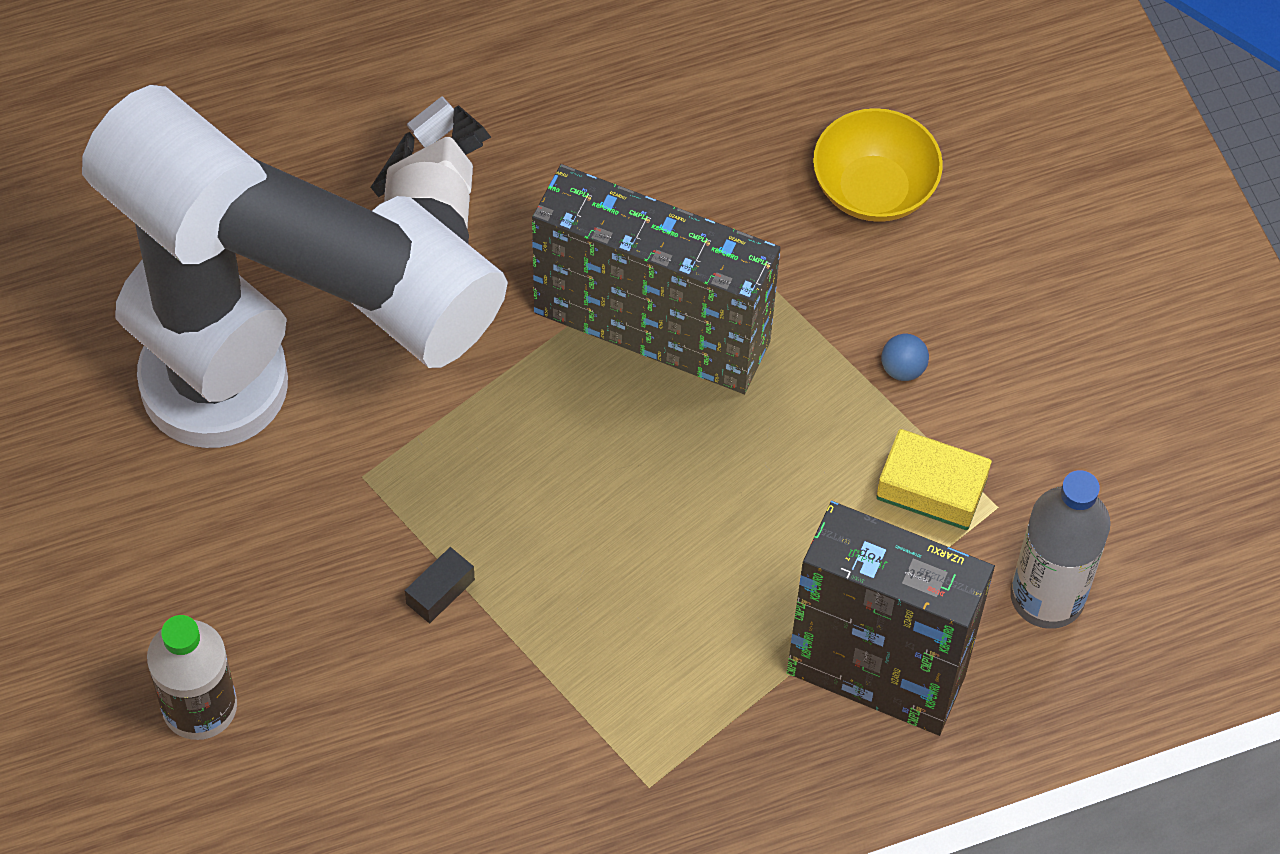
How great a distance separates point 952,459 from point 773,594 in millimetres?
198

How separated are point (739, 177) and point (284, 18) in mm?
470

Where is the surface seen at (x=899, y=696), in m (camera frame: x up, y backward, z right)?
(-0.227, -2.629, 0.218)

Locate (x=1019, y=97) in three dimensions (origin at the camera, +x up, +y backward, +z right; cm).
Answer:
(31.4, -298.0, 36.2)

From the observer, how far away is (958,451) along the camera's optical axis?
2750 mm

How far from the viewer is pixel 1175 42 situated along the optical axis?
12.699 feet

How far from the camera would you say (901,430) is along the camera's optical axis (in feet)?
9.05

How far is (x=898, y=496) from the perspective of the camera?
2.75 metres

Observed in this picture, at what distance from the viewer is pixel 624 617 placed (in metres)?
2.71

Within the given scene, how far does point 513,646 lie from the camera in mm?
2696

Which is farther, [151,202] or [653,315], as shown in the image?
[653,315]

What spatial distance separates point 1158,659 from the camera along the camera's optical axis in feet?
8.86

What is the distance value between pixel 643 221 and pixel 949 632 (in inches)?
18.65

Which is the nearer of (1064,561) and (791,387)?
(1064,561)

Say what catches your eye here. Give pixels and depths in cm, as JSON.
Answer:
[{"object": "box", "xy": [887, 617], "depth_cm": 251.4}, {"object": "ball", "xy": [905, 357], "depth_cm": 279.4}]

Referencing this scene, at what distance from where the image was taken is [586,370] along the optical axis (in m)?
2.83

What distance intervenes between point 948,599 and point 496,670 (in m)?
0.43

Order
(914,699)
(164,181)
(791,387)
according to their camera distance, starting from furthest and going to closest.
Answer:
(791,387), (914,699), (164,181)
